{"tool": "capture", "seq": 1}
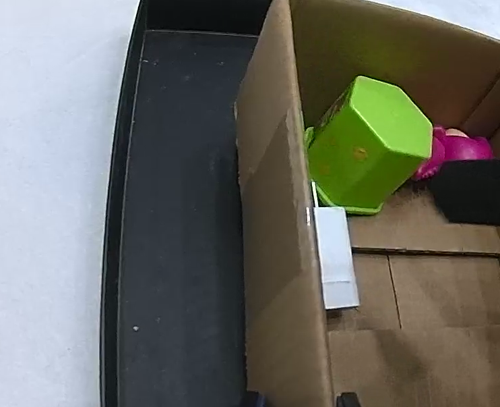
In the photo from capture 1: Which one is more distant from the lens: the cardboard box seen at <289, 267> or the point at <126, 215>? It would be the point at <126, 215>.
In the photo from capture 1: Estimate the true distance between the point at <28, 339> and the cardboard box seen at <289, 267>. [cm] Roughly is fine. Roughly 14 centimetres in a straight line.
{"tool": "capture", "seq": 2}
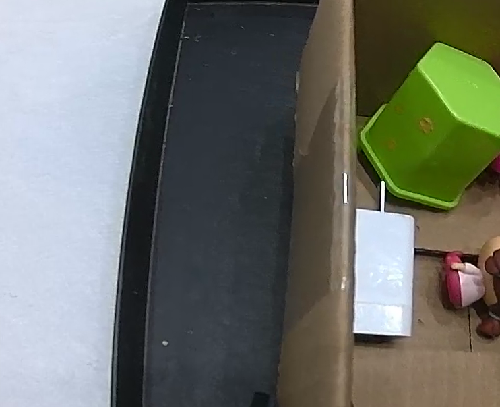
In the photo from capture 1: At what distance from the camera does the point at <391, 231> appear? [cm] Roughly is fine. I'd say 26 centimetres.
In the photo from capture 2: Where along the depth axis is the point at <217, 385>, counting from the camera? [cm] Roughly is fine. It's 19 centimetres away.
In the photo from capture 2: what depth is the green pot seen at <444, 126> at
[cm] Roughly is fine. Estimated at 18 centimetres.
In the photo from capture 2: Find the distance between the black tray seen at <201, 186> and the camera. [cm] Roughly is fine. I'd say 24 centimetres.
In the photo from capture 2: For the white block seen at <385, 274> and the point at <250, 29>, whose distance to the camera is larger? The point at <250, 29>, I'd say.
